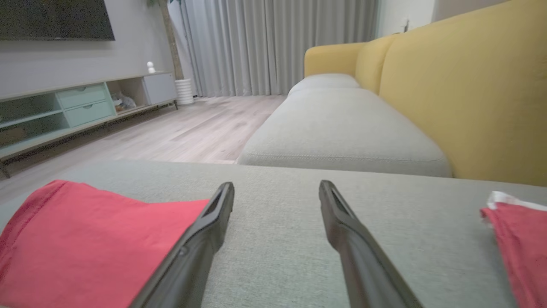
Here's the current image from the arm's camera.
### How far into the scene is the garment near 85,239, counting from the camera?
Approx. 191 mm

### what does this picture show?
a gripper's two dark fingers over a grey sofa seat with red cloth on either side, in a living room with a yellow-backed sofa and a tv cabinet.

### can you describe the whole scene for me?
it's a living room seen from low over a grey cushioned surface, with red fabric lying on the left and more red fabric with a bit of white at the right edge. two dark gripper fingers reach in from the bottom, and a sofa with grey seats and a yellow back runs along the right. further back there's a pale wood floor, a low tv cabinet with a screen above it, a plant in a white pot and grey curtains.

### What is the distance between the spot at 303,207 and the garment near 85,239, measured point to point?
Approx. 229 mm

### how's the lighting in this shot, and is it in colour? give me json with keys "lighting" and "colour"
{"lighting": "bright and fairly even", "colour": true}

